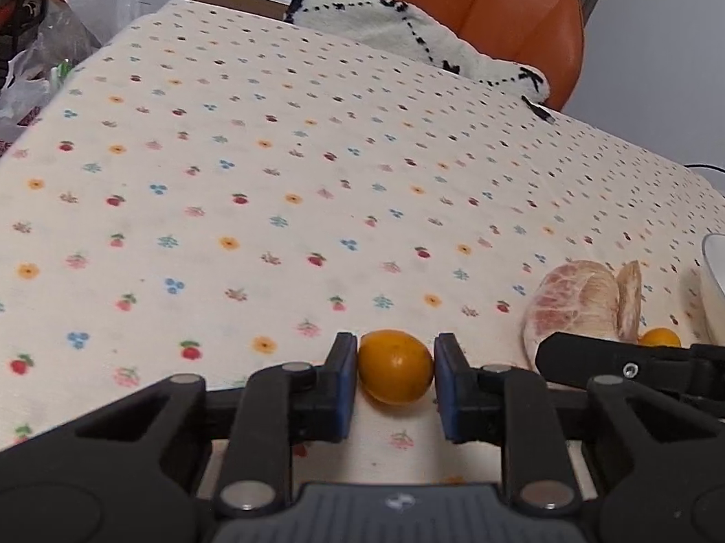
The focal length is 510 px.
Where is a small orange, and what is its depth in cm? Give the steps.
Position in the image: (394, 362)
Opposite edges: (395, 330), (395, 404)
Size in the image = 404 - 330 = 74 px
Actual size: about 2.2 cm
Depth = focal length * actual size / size in the image = 510 * 2.2 / 74 = 15.2 cm
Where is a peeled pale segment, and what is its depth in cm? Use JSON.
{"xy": [581, 300], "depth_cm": 20.9}
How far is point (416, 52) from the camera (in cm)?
81.0
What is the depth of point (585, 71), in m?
1.666
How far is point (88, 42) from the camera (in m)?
1.219
